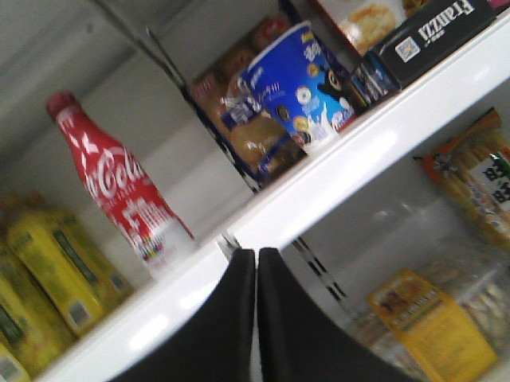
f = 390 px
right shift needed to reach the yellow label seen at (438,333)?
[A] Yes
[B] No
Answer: [A]
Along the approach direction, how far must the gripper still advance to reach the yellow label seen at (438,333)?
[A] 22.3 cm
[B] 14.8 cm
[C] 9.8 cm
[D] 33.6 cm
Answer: [A]
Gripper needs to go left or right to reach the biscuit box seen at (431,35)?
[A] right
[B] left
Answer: [A]
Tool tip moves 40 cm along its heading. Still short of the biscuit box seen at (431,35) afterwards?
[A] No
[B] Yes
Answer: [A]
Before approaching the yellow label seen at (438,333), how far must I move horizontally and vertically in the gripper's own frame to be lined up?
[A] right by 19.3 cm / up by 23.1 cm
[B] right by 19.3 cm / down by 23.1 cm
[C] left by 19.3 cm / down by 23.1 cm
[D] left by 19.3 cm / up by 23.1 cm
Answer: [B]
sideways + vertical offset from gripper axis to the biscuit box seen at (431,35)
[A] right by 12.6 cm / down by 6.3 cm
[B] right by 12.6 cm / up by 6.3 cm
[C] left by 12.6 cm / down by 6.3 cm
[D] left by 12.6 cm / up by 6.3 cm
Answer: [B]
